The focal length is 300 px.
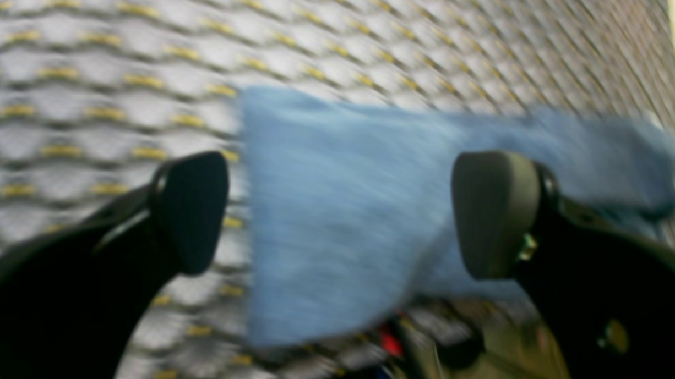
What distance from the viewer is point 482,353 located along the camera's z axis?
0.234 metres

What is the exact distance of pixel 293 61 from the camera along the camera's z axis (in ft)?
0.646

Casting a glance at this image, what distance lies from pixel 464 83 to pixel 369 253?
16.8cm

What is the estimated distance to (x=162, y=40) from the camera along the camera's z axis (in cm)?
16.9

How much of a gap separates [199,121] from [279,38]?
0.248 ft

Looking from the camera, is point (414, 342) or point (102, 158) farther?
point (414, 342)

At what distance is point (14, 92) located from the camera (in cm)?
14.5

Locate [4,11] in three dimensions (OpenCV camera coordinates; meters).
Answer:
(-0.164, -0.088, 0.145)

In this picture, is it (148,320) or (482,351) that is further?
(482,351)

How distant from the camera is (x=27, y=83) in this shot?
0.147 meters

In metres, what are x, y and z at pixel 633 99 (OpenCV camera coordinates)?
(0.357, -0.108, 0.348)

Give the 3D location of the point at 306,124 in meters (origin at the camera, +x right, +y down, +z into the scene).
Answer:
(-0.020, -0.042, 0.194)

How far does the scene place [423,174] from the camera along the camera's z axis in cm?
21.6

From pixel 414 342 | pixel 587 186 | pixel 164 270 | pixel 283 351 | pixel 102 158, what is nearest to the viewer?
pixel 164 270

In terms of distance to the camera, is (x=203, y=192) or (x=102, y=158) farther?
(x=102, y=158)

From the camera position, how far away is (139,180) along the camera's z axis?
0.160 m

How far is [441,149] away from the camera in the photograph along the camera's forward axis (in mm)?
224

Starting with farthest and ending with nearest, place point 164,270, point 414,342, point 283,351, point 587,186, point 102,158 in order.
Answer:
point 587,186 → point 414,342 → point 283,351 → point 102,158 → point 164,270

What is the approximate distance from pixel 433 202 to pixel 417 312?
8.3 cm

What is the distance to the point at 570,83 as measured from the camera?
1.002ft

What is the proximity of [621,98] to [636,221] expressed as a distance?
0.151 m

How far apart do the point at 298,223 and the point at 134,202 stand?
11.9cm

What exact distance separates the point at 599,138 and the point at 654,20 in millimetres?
270
